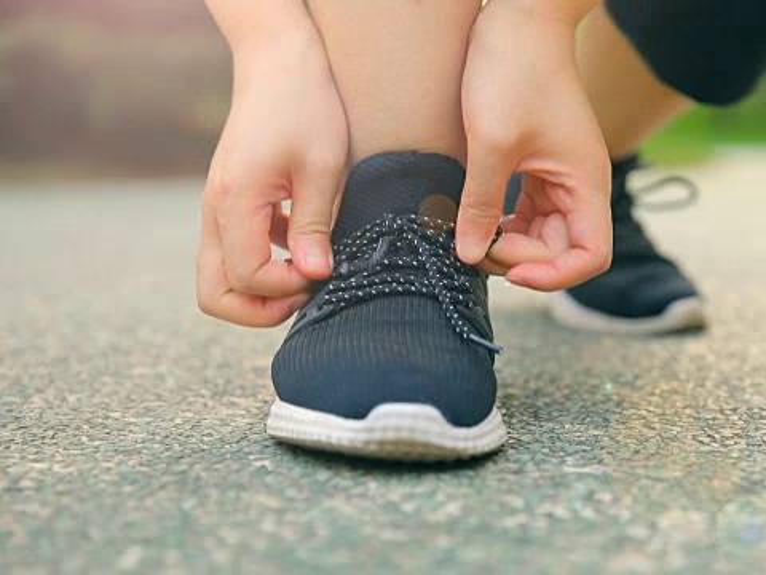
[request] Say the depth of the sneaker located at (391, 328). In cm, please. A rough figure will do.
[reply] It's about 77cm away.
[request] How far is the white sole located at (388, 432) from where the picture was taken? In cm, please. A rough figure will do.
[reply] Looks like 72cm.
[request] What is the direct line distance between the sneaker located at (391, 328) and the shoe tongue located at (399, 190)? In cm, please. A rough figure will do.
[reply] About 7cm, straight-line.
[request] depth of the surface at (551, 99)
In cm, please. A rough figure will do.
[reply] It's about 77cm away.
[request] So how far away from us is the shoe tongue located at (399, 190) in this picture? In cm, please. A rough figure will do.
[reply] About 81cm.
[request] How far is the surface at (297, 403) from where the picture was taken? In cm, please. A rough figure will do.
[reply] 76cm.
[request] Find the distance between the surface at (414, 7) and the camera. In cm, please. A rough figure will do.
[reply] About 81cm.
